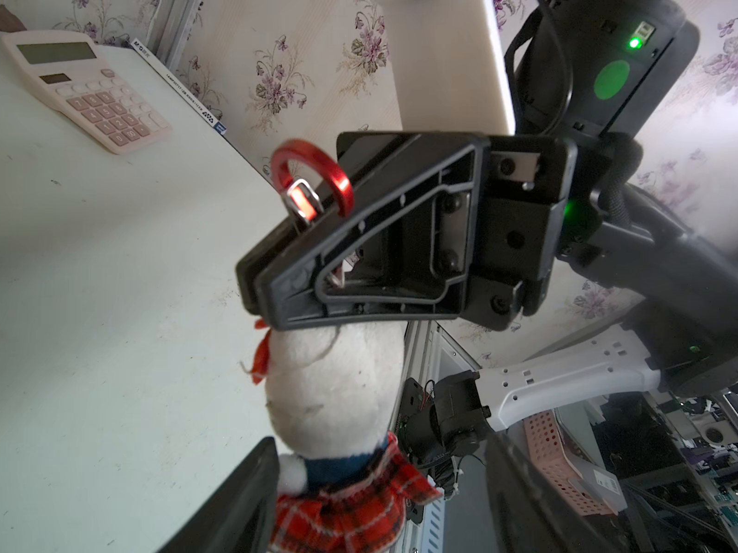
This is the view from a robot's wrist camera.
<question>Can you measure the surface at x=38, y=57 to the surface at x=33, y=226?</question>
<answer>22.3 cm or so.</answer>
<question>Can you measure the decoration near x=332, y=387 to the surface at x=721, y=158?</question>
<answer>75.0 cm or so.</answer>
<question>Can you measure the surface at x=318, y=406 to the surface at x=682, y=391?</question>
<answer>40.5 cm or so.</answer>
